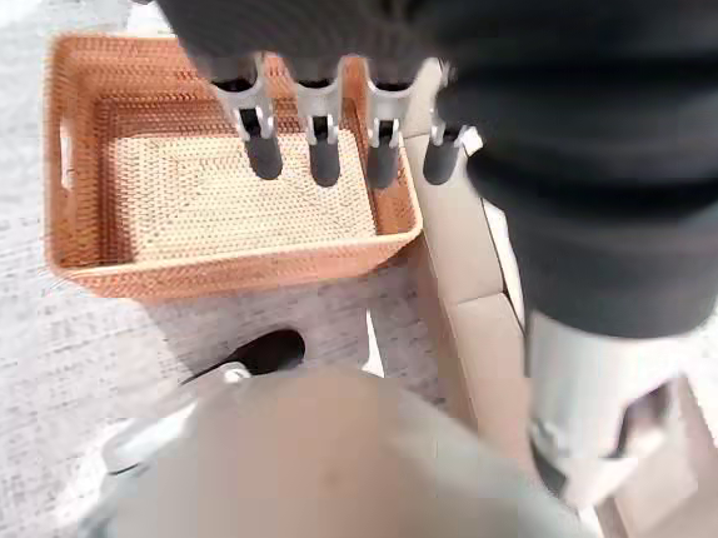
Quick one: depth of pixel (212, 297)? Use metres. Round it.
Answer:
0.63 metres.
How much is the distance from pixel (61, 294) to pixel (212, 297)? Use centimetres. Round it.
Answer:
21 centimetres.
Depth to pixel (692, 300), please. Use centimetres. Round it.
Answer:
9 centimetres.
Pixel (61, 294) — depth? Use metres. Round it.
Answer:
0.59 metres.
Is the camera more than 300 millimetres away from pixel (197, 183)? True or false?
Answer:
True.
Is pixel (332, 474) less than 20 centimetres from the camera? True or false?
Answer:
True.
